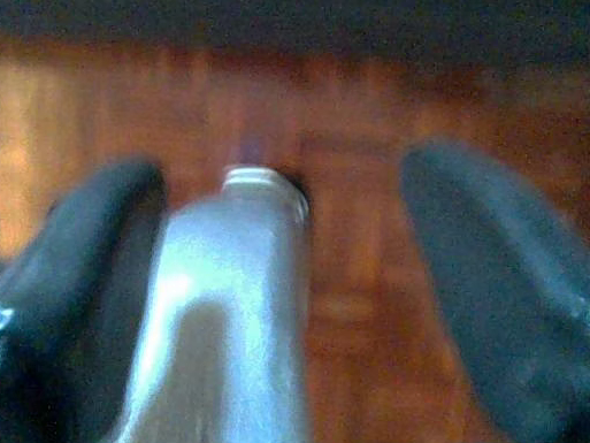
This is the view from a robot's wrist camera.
What's the as-the-crow-flies distance from the spot at x=574, y=337 to the spot at x=541, y=429 in centimeters? Format: JSON
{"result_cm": 1.4}
What's the as-the-crow-flies distance from the spot at x=442, y=204 to the spot at x=361, y=282 in centimeters? Format: JSON
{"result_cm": 59.3}
What's the as-the-crow-flies distance from the spot at x=536, y=401 to the spot at x=485, y=201 in centimeters? Format: JSON
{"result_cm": 2.8}
camera to the spot at x=361, y=282 distance pls
(in centimeters) Format: JSON
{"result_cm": 66.4}
Is the spot at x=536, y=401 more than 10 cm from where the picture was taken? Format: JSON
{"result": false}
Which one's further back, the spot at x=485, y=201 or the spot at x=36, y=131? Format: JSON
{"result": "spot at x=36, y=131"}
For this image, determine the depth of the spot at x=442, y=204. (in centimeters) Format: JSON
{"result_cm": 8.2}
